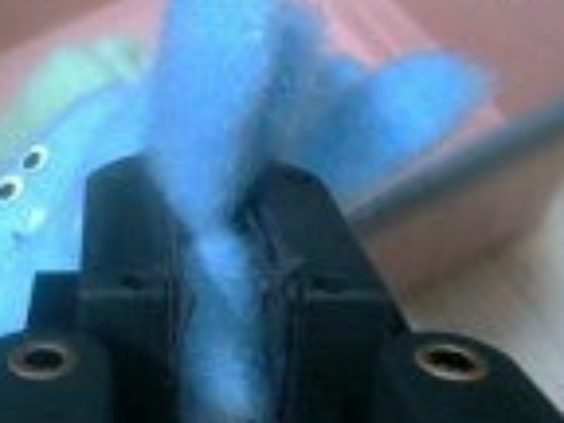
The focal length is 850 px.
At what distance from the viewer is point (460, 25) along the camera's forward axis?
0.322 m

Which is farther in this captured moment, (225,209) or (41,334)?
(225,209)

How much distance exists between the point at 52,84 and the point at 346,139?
7.04 inches

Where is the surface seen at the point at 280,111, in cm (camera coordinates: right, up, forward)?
(-0.1, 1.2, 10.7)

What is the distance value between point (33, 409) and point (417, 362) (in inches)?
1.24

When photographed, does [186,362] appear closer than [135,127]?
Yes

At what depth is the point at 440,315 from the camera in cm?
28.8

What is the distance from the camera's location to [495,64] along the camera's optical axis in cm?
31.4

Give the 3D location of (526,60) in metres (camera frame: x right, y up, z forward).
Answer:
(0.078, 0.050, 0.299)

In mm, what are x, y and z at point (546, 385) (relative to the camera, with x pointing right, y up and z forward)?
(77, -52, 276)

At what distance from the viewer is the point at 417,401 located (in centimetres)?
6.8

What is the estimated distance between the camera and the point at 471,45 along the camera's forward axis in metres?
0.321

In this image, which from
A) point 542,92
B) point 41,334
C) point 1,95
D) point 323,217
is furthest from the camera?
point 1,95

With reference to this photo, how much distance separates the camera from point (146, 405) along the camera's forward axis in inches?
2.98

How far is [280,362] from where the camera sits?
0.081 m

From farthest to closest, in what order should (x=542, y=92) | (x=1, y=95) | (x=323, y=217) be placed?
(x=1, y=95) → (x=542, y=92) → (x=323, y=217)

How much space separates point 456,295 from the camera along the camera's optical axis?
0.956 ft

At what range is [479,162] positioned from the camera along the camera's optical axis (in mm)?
216

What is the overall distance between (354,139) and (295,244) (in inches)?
1.44

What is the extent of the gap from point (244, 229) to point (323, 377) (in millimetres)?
23

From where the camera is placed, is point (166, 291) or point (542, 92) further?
point (542, 92)

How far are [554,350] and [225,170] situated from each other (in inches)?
8.26

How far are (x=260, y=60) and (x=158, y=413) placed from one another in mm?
44
